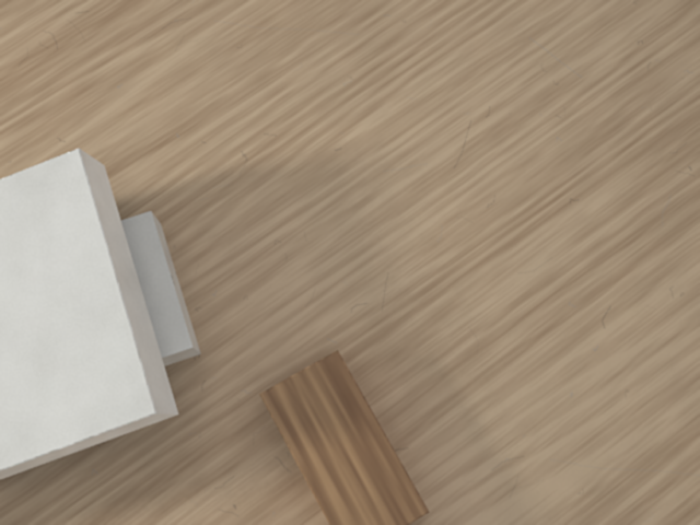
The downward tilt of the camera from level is 77°.
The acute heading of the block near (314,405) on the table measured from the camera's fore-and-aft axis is 30°.
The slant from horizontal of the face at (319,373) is 0°.
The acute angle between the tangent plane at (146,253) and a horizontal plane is 0°.
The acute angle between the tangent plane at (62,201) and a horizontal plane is 9°.
